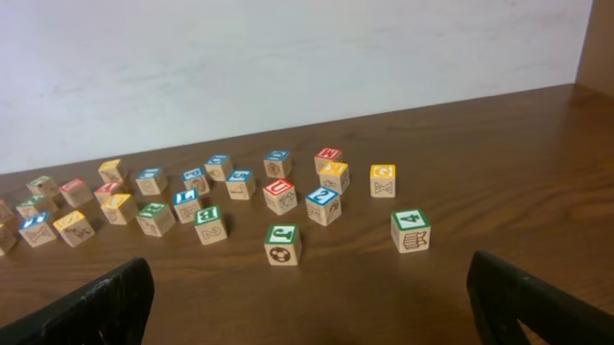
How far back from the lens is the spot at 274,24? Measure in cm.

Maybe 52.7 centimeters.

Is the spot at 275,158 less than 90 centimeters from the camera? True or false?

true

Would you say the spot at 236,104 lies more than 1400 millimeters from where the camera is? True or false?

false

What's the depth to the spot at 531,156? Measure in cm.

The camera is 42.3 centimeters from the spot at 531,156.

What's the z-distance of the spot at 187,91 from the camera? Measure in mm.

577 millimeters from the camera.

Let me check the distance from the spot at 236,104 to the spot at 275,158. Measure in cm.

About 19.7 centimeters.

